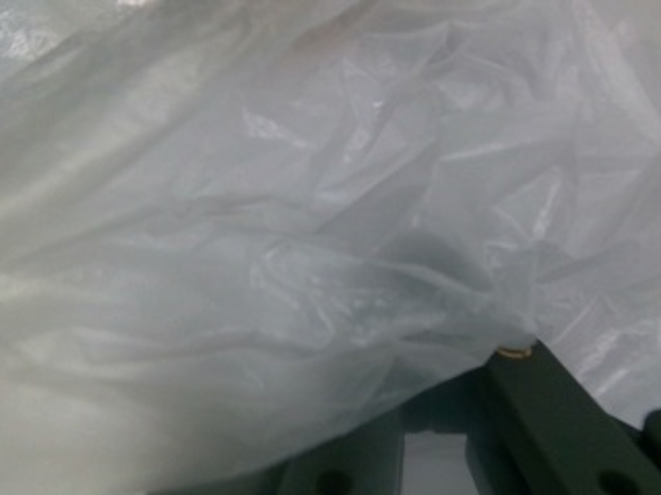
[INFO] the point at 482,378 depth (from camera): 6.8 cm
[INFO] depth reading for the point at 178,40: 14.2 cm
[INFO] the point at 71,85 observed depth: 14.2 cm
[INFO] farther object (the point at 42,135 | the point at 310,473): The point at 42,135
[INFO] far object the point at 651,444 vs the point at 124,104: The point at 124,104
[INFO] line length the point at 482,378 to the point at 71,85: 14.3 cm
